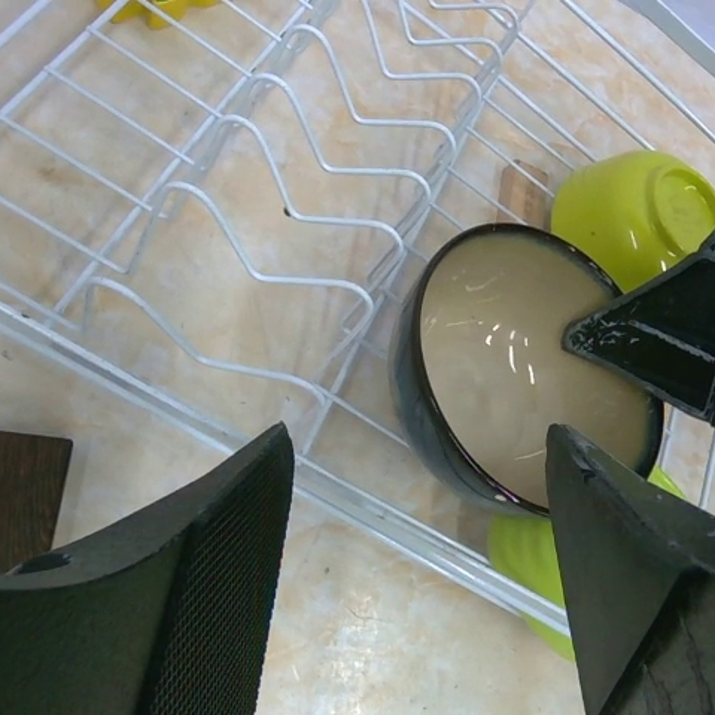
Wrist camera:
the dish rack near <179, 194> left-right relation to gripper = left
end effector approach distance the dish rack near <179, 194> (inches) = 6.8
